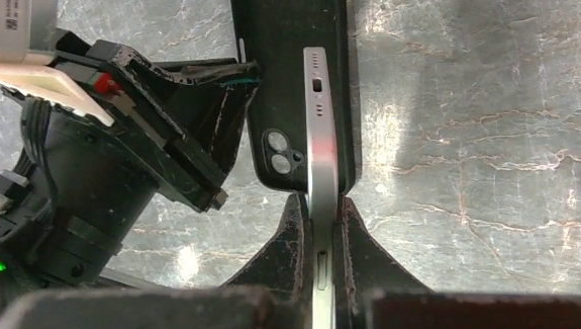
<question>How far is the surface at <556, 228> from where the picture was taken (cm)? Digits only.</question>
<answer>24.0</answer>
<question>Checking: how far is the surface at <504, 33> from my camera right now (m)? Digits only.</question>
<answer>0.215</answer>
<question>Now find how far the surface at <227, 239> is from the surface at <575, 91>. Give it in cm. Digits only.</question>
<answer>28.6</answer>
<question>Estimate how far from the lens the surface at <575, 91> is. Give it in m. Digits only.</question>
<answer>0.209</answer>
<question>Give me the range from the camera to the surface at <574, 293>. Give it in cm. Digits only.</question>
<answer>24.8</answer>
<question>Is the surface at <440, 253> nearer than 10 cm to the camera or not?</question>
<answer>no</answer>
